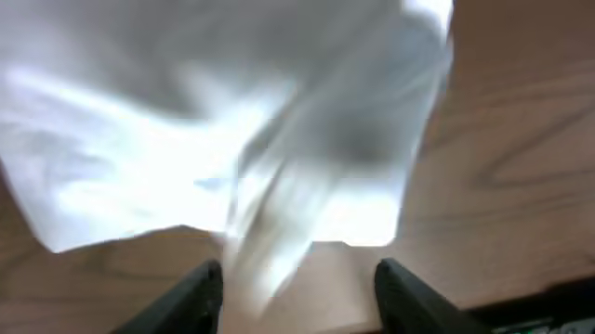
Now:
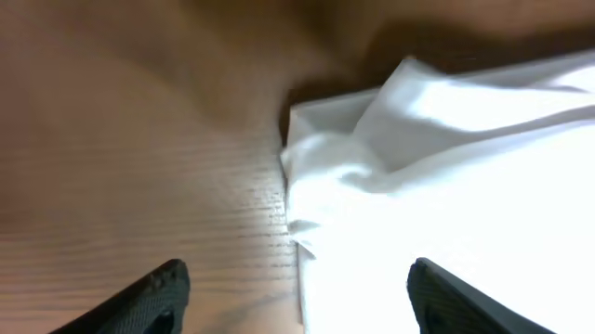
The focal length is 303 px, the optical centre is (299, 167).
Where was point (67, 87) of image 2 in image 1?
out of view
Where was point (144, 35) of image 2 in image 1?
out of view
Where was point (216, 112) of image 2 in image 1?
out of view
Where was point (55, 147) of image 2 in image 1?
out of view
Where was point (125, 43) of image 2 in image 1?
out of view
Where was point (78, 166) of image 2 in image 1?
out of view
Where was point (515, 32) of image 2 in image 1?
out of view
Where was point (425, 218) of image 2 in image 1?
[229, 142]
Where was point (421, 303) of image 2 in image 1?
on the gripper
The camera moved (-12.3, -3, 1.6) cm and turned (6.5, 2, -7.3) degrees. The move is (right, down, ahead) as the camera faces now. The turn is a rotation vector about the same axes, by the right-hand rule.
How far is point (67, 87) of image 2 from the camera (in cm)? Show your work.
In image 1: out of view, so can't triangulate
Depth ≈ 14.0 cm
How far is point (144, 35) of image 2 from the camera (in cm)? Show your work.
In image 1: out of view, so can't triangulate
Depth ≈ 13.3 cm
